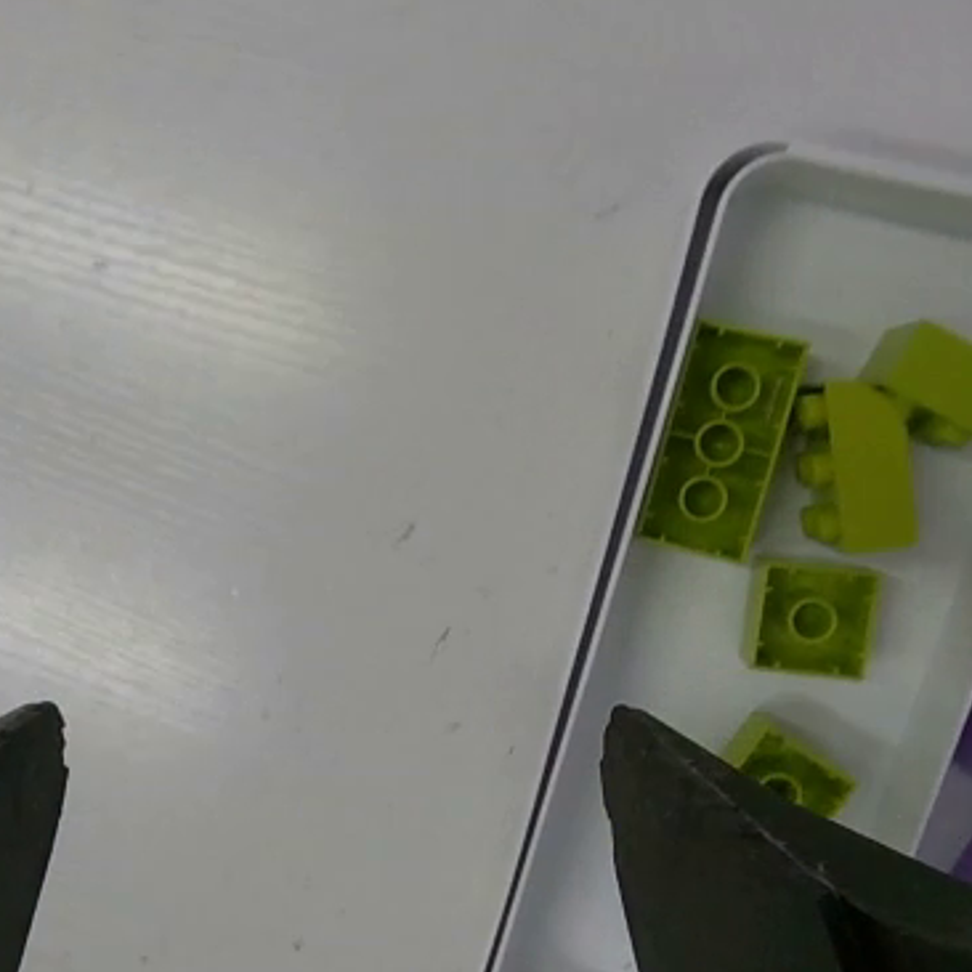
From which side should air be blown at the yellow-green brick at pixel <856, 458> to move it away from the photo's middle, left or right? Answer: Left
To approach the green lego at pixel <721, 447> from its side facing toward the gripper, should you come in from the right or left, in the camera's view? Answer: Left
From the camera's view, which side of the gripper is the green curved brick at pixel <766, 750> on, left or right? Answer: Right
